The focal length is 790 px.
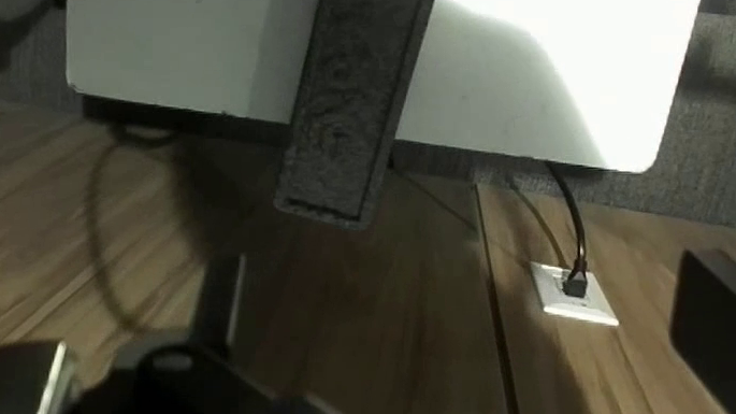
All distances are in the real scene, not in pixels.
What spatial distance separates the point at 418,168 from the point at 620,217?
349mm

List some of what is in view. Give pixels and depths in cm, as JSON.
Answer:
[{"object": "desk", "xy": [163, 4], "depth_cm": 38.5}]

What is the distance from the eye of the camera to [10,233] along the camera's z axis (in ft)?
2.817

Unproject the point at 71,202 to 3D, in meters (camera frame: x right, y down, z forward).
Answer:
(-0.374, -0.005, 0.974)

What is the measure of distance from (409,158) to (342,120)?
102.5 centimetres

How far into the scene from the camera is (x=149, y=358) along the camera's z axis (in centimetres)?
11.1

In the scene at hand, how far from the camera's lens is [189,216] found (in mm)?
1002

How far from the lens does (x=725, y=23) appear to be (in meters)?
1.331

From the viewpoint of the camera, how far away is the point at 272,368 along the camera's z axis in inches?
27.29

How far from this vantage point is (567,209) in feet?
4.373

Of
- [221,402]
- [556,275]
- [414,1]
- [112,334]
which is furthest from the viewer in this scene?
[556,275]

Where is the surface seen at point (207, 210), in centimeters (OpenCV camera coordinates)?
(-21.2, 0.4, 103.1)

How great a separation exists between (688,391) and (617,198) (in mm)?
666

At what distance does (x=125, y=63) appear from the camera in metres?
0.396

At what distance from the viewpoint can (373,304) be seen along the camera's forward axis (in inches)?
33.55

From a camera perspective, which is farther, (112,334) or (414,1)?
(112,334)

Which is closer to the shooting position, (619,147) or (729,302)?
(729,302)

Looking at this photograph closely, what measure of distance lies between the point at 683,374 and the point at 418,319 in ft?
0.912
